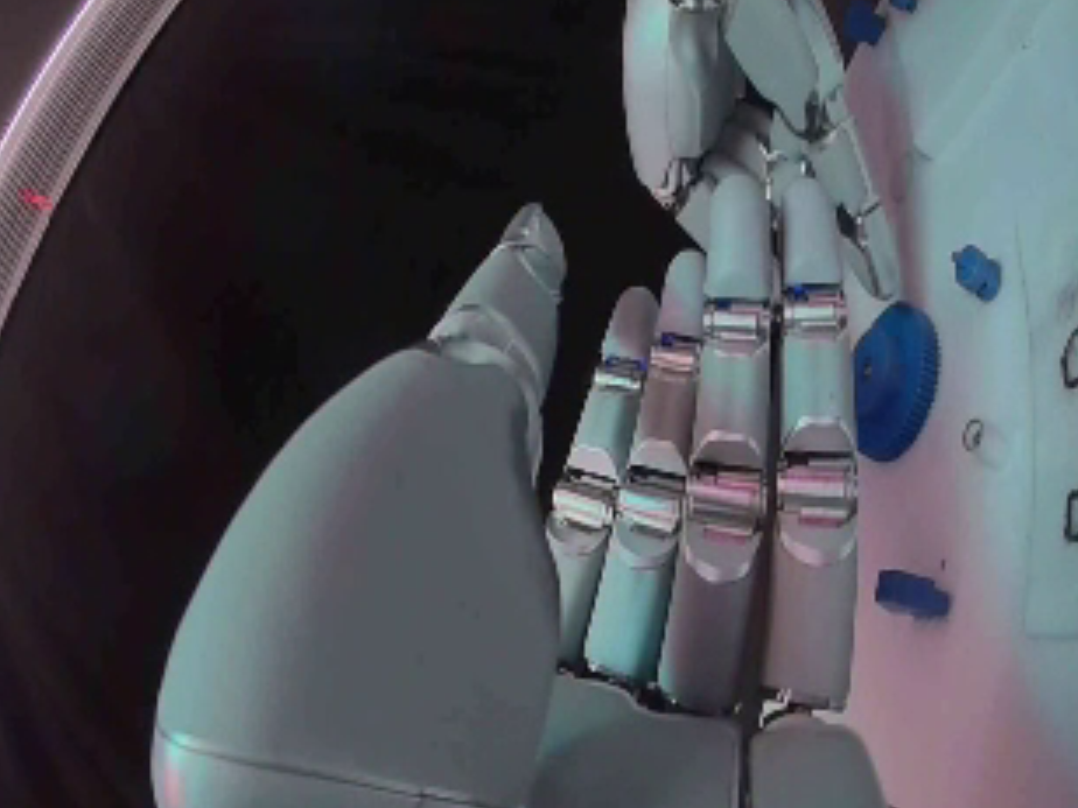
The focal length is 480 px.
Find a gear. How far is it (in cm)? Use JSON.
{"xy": [897, 383], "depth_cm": 16.2}
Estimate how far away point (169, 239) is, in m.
0.74
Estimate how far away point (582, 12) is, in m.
0.73
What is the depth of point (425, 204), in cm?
69.4
